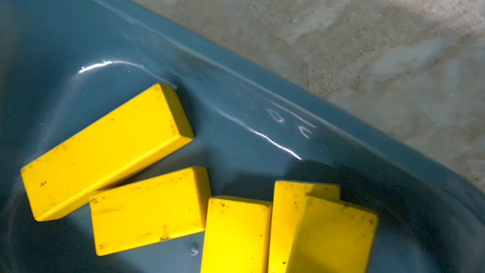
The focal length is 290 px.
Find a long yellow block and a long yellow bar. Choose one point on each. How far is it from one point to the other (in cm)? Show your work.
Long yellow block: pixel (145, 130), depth ≈ 13.8 cm
Long yellow bar: pixel (234, 254), depth ≈ 12.4 cm
Gap across the image ≈ 6.7 cm
Depth gap = 13.8 - 12.4 = 1.4 cm
Distance = √(gap across the image² + depth gap²) = √(6.7² + 1.4²) = 6.8 cm
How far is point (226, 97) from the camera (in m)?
0.14
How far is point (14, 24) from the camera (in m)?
0.14
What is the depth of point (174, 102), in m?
0.14
